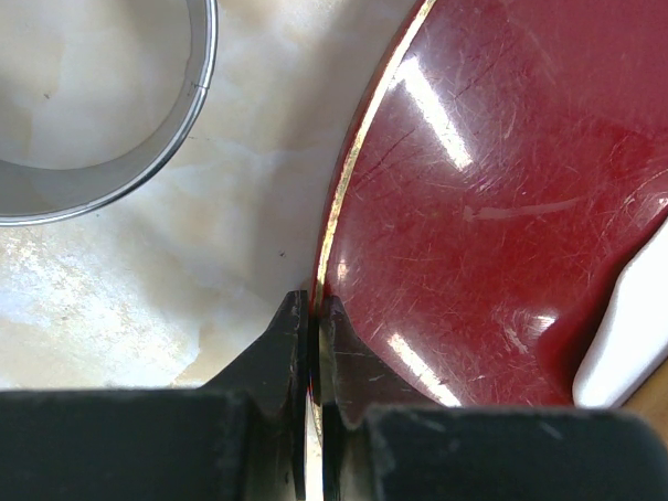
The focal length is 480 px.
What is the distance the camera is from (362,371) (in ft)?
0.28

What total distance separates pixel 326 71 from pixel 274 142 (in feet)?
0.08

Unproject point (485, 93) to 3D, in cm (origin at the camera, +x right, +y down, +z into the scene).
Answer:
(4.3, -4.5, 13.8)

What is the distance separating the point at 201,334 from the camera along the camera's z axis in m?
0.14

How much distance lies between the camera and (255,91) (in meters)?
0.12

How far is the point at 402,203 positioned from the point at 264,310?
0.176 feet

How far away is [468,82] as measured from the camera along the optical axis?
5.35 inches

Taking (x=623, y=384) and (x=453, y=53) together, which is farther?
(x=623, y=384)

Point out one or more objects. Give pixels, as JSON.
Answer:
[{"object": "metal ring", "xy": [24, 91]}]

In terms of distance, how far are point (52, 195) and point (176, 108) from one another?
0.03 metres

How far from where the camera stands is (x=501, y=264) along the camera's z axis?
0.17 metres

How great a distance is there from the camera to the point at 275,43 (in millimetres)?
119

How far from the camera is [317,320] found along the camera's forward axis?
0.12 m

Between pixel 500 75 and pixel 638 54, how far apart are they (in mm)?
49

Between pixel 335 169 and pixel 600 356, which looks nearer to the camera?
pixel 335 169

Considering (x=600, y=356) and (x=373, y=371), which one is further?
(x=600, y=356)

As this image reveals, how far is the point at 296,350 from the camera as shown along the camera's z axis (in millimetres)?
98

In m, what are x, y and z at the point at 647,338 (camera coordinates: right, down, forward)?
(0.127, 0.035, 0.198)
